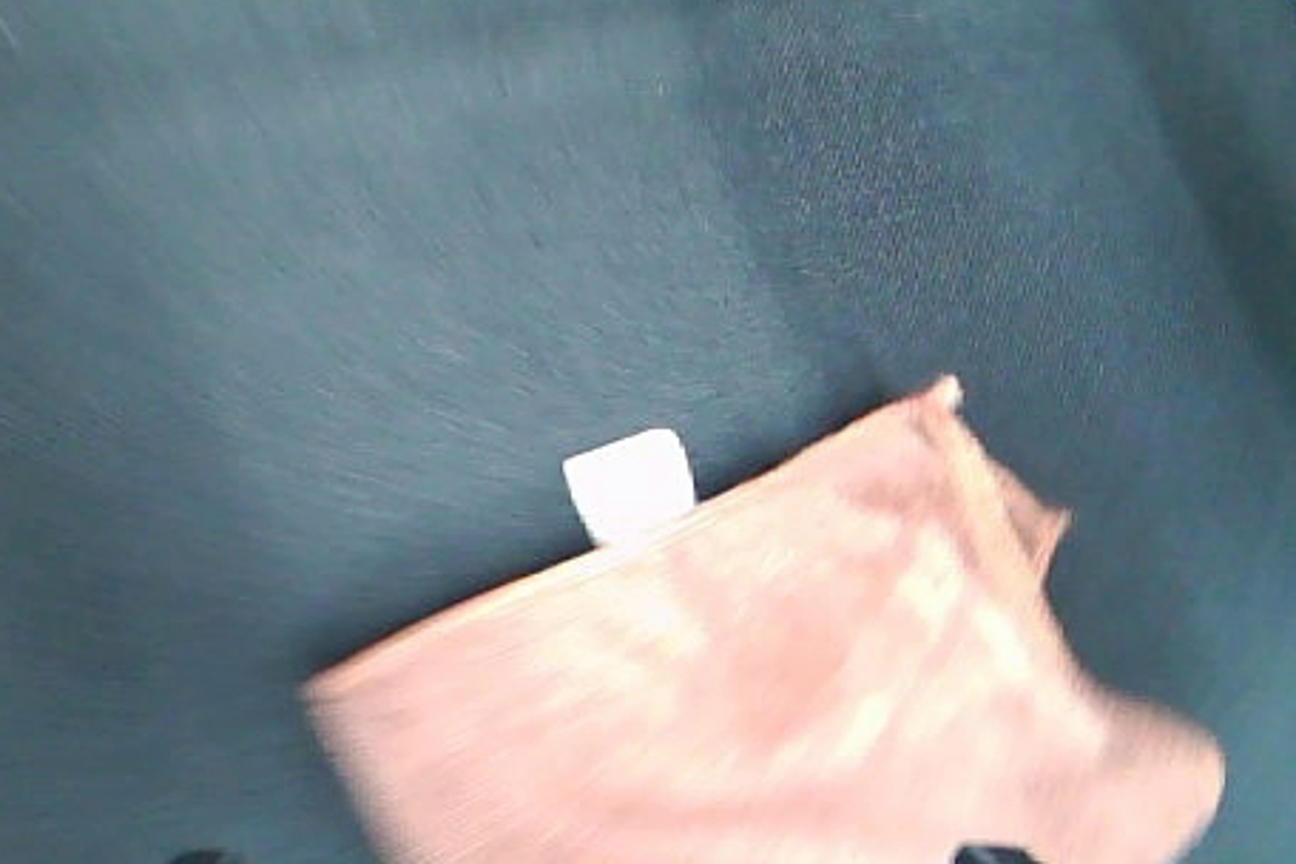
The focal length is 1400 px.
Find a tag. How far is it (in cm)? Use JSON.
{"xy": [632, 484], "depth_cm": 35.2}
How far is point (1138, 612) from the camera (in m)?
0.395
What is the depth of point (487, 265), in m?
0.353
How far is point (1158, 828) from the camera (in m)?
0.381
